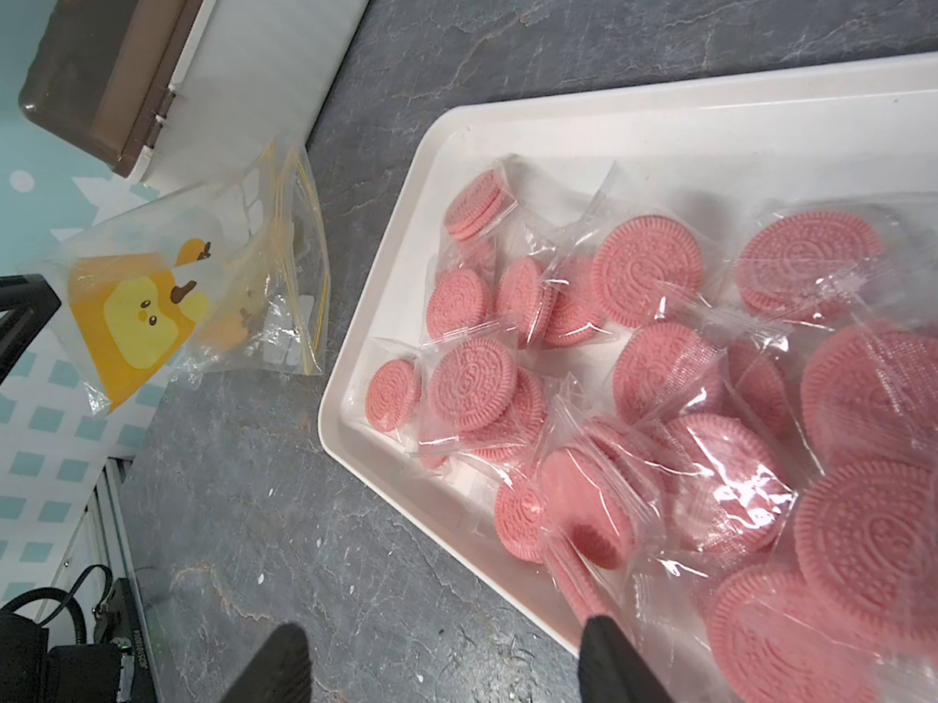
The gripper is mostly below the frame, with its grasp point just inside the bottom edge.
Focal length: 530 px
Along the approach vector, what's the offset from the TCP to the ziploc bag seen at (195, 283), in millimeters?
roughly 304 mm
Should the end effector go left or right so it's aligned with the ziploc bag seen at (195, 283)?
left
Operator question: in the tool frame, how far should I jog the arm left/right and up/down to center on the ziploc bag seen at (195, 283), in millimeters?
178 mm left, then 35 mm down
